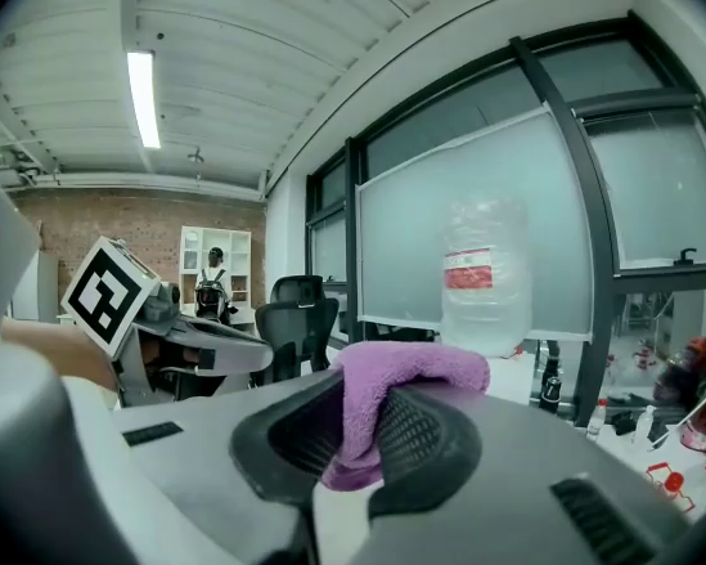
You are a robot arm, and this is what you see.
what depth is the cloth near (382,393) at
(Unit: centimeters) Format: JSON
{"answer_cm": 8}
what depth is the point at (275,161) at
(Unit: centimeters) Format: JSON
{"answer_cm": 246}
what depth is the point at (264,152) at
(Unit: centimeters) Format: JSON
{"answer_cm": 223}
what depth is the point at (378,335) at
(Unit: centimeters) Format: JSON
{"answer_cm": 171}
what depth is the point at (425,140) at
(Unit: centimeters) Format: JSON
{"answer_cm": 121}
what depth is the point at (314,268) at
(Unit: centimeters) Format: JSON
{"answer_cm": 238}
